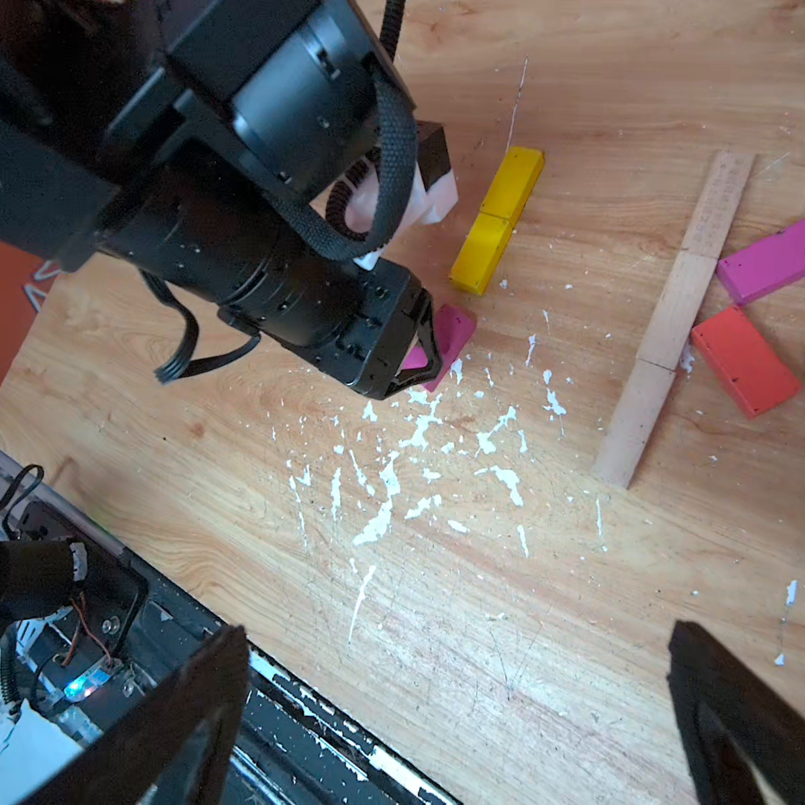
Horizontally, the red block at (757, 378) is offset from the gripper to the right.
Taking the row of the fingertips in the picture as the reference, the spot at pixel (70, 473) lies above it.
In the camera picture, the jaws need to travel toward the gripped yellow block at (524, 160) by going up.
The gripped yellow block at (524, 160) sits 14 in from the camera.
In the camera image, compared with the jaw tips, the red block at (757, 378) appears higher.
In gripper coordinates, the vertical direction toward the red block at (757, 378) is down.
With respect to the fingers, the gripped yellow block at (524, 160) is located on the right.
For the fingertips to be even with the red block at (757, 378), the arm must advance 7 in.
